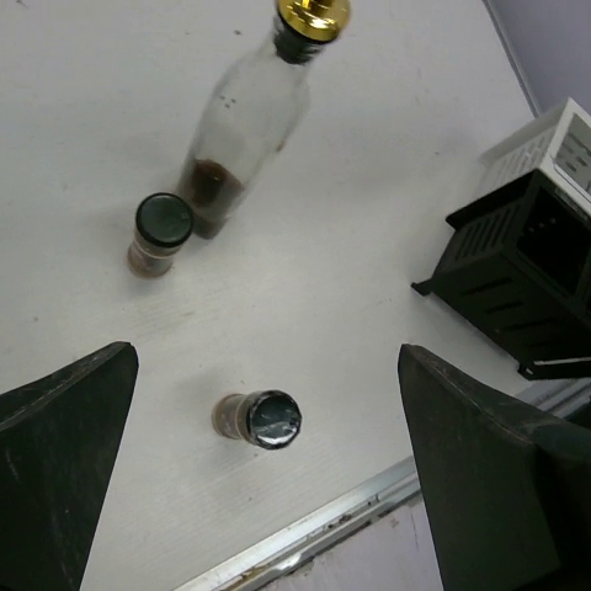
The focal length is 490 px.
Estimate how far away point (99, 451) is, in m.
0.121
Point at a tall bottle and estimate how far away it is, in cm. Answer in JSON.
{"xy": [257, 105], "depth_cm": 27.3}
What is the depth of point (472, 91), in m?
0.627
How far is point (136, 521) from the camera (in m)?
0.387
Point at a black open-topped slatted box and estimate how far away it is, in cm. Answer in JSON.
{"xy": [528, 270], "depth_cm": 41.9}
